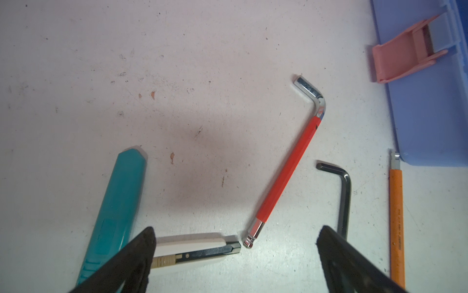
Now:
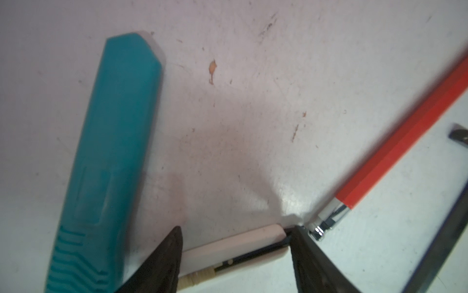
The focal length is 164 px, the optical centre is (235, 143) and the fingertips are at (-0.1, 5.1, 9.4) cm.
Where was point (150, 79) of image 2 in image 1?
[140, 168]
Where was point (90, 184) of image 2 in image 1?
[105, 230]
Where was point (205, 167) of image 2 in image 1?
[172, 211]
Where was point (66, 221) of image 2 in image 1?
[89, 256]
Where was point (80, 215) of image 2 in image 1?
[98, 250]
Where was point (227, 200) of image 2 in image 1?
[188, 230]
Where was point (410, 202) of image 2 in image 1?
[309, 213]
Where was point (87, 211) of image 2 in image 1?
[102, 248]
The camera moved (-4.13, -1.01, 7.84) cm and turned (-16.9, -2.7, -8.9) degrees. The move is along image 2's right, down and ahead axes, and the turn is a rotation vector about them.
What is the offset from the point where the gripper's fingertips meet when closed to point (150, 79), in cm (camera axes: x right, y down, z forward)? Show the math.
Same point in image 1: (140, 168)
Lens distortion: small, but non-square pixels can throw off triangulation
Depth by eye ≈ 7.5 cm
Right of the camera ≈ -3.9 cm
Down from the camera ≈ -2.7 cm
From the fingertips = (right, down, depth) − fingertips = (-3.9, -2.7, 7.5) − (-0.1, 5.1, 9.4) = (-3.8, -7.8, -1.9) cm
Between the fingers? no
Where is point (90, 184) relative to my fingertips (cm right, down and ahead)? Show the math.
Same point in image 1: (105, 230)
Lens distortion: small
Corrected for the turn = (105, 230) rotated by (16.9, 2.7, 8.9) degrees = (120, 156)
Parallax in x = 120 − 90 = 30 px
Pixels from centre = 120 − 235 = -115 px
Depth = (focal length × move right − pixels from centre × move ahead) ÷ parallax = (164 × (-4.13) − (-115) × 7.84) ÷ 30 = (-677.32 − (-901.6)) ÷ 30 = 224.28 ÷ 30 = 7.5 cm
Right of the camera ≈ -6.7 cm
Down from the camera ≈ 1.7 cm
From the fingertips = (right, down, depth) − fingertips = (-6.7, 1.7, 7.5) − (-0.1, 5.1, 9.4) = (-6.6, -3.4, -1.9) cm
Between the fingers? no
